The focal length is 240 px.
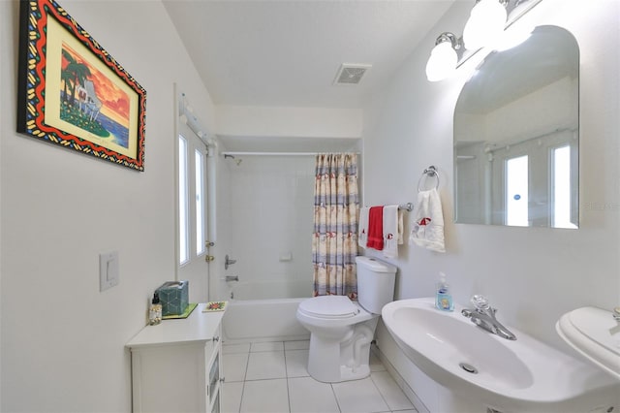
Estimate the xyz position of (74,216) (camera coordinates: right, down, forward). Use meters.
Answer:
(-0.68, 0.03, 0.70)

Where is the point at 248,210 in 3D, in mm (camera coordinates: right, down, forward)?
(-841, 60, 3299)

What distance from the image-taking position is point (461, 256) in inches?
48.3

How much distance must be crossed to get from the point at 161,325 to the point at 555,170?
5.49 ft

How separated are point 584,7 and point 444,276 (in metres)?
1.14

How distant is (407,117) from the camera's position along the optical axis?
5.63 feet

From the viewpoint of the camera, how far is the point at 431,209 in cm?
135

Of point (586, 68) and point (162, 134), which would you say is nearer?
point (586, 68)

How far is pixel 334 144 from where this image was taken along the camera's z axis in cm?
286

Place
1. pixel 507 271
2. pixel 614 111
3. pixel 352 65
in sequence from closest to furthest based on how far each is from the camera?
pixel 614 111, pixel 507 271, pixel 352 65

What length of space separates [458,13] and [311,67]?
958 mm

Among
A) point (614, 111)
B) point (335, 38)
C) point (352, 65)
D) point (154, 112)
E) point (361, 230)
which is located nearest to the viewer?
point (614, 111)

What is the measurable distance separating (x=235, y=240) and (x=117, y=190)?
2465 millimetres

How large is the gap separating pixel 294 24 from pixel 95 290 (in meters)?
1.59

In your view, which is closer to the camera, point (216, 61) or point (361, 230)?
point (216, 61)

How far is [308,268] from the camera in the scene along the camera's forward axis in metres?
3.38

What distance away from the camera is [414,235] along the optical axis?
1.47 metres

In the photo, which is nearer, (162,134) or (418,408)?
(162,134)

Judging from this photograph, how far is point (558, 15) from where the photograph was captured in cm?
81

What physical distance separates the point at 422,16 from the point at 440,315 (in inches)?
63.0

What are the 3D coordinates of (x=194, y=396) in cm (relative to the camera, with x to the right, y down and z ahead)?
(-48, 79, 100)

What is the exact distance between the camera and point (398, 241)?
5.71 feet

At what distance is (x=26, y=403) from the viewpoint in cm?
56
